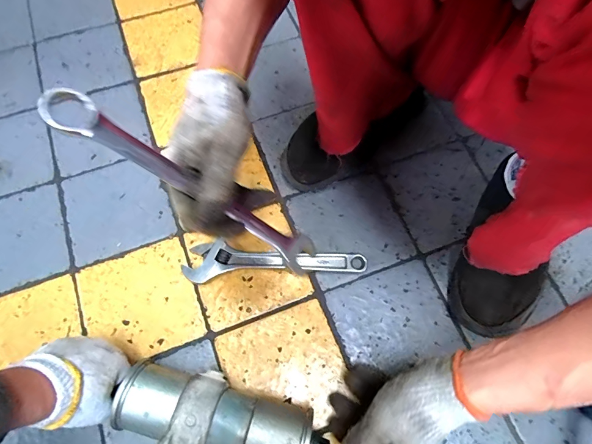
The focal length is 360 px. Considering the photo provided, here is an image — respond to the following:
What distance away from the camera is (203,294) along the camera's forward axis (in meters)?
0.486

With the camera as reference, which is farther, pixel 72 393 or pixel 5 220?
pixel 5 220

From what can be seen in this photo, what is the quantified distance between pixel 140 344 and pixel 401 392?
0.328 metres

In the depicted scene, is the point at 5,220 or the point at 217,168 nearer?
the point at 217,168

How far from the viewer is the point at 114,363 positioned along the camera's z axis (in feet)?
1.272

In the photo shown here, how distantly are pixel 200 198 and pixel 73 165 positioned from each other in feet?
1.290

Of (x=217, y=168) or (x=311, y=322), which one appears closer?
(x=217, y=168)

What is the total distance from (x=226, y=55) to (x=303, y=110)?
28.9 cm

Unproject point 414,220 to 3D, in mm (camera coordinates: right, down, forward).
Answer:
(178, -1, 531)

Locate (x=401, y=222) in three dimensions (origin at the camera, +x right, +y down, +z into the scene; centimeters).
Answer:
(15.7, 0.1, 52.9)

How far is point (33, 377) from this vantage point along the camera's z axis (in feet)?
1.049

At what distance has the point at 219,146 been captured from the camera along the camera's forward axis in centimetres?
29.8

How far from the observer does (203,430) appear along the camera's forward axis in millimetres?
352

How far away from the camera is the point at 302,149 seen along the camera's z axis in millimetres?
531

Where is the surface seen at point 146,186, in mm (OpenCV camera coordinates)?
(-229, -54, 551)

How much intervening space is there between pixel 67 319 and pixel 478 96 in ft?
1.909

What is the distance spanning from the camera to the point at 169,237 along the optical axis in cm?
51.9

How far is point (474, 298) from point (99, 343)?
0.454 m

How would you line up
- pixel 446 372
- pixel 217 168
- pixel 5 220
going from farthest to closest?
pixel 5 220, pixel 446 372, pixel 217 168

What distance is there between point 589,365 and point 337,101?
31.4cm

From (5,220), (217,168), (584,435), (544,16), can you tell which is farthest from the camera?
(5,220)

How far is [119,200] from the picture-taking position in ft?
1.780

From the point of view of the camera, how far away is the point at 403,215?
534mm
